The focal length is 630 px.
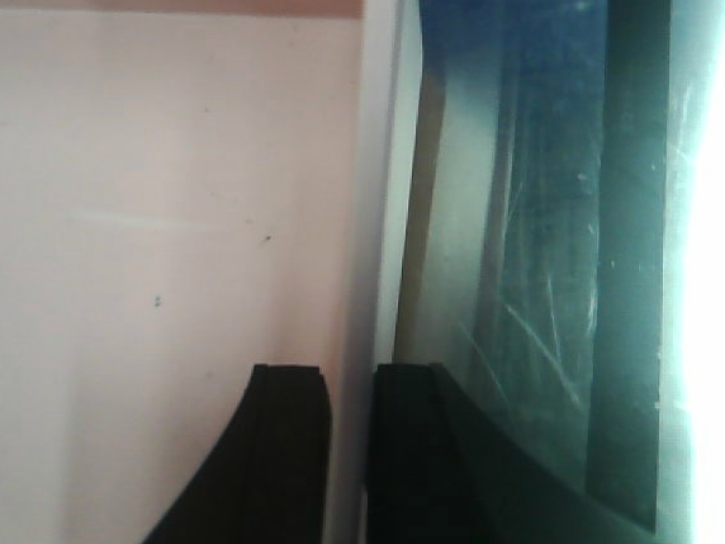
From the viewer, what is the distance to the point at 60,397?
0.639 feet

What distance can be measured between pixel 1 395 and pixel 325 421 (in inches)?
5.97

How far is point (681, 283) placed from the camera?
0.570 feet

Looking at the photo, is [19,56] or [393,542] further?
[19,56]

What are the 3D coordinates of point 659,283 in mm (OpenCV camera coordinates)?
(81, 3, 175)

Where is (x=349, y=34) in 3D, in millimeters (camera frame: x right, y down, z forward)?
(-4, -71, 184)

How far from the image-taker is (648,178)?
0.176 meters

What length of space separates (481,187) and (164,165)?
9.6cm

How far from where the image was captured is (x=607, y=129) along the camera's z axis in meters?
0.178

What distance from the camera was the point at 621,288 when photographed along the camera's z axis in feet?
0.579

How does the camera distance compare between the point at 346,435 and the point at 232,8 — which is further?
the point at 232,8

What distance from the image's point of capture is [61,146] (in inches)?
7.63

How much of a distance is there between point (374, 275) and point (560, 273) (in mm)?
81

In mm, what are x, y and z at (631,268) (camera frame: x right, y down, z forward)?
(74, -1, 176)

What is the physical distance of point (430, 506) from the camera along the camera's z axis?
7.4 cm

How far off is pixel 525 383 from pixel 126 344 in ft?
0.390

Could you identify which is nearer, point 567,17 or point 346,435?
point 346,435

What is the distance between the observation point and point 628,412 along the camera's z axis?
0.176 m

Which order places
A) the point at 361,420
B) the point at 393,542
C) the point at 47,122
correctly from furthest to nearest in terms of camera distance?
the point at 47,122, the point at 361,420, the point at 393,542

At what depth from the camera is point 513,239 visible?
0.182 meters

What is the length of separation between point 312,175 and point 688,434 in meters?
0.125

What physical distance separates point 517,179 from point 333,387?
79mm

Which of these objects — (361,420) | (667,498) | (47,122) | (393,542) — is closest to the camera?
(393,542)
